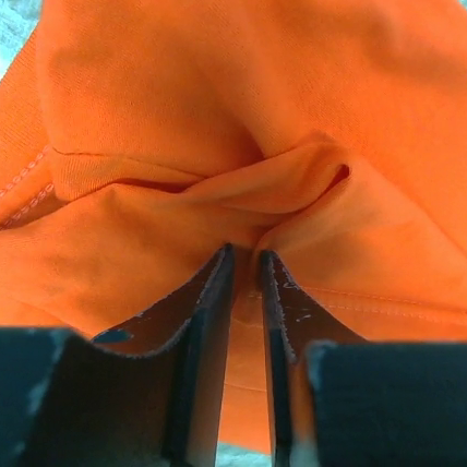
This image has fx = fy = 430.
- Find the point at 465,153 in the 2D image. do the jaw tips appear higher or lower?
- The jaw tips are lower in the 2D image.
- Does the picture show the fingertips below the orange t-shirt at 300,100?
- Yes.
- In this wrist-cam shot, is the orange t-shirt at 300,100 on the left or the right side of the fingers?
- I'm going with right.
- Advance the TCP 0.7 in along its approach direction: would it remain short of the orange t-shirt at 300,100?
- yes
